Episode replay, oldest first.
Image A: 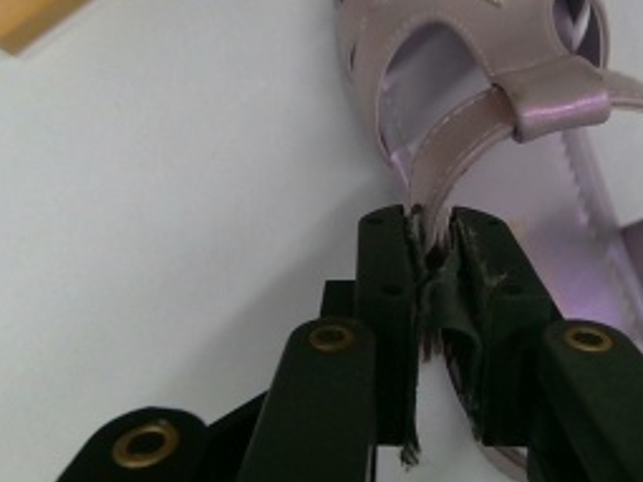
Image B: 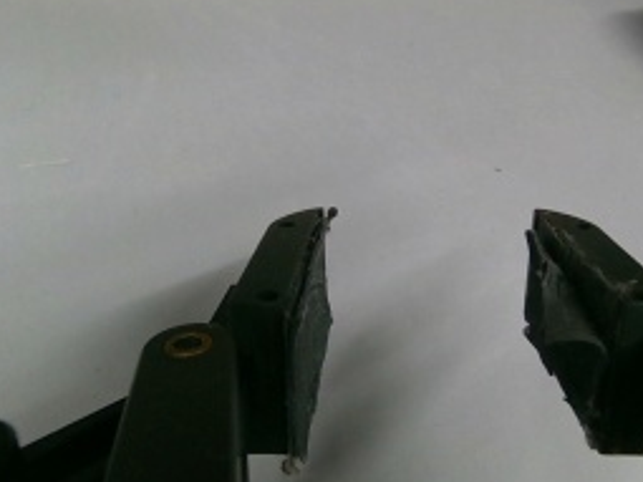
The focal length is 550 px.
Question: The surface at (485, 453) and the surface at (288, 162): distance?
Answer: Around 4 inches

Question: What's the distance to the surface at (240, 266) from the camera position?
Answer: Around 5 inches

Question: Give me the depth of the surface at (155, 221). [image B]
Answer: Around 5 inches

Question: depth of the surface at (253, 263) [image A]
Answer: Around 7 inches

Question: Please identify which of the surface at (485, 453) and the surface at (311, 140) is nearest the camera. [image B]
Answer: The surface at (485, 453)

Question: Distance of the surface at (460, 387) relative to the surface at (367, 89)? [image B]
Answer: Around 4 inches

